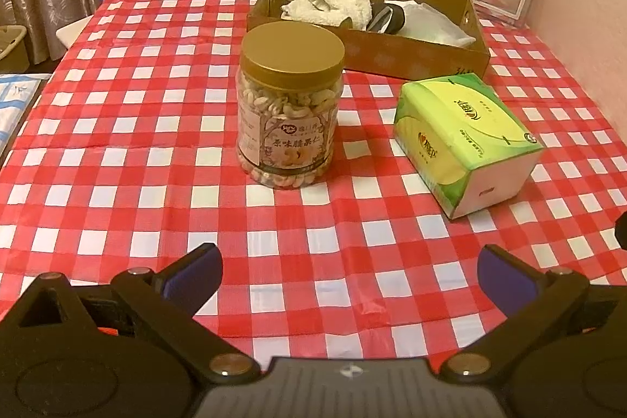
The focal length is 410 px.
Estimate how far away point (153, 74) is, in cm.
49.9
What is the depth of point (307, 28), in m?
0.370
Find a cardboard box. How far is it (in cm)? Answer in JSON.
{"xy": [468, 147], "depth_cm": 34.8}
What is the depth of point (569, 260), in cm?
36.5
